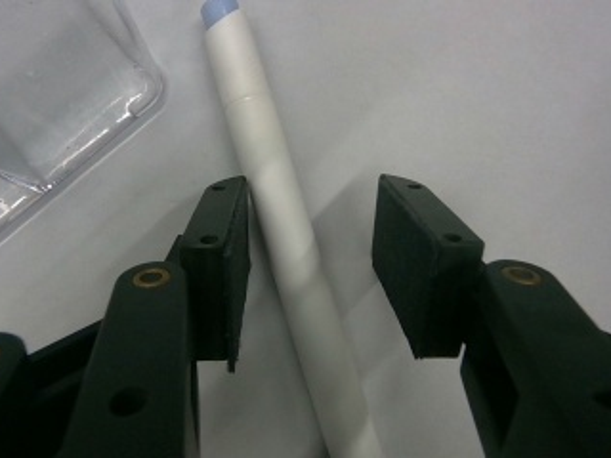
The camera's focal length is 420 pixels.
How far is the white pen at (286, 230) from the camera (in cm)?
9.8
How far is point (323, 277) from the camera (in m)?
0.100
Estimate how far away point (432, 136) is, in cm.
11.3
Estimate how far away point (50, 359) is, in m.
0.063
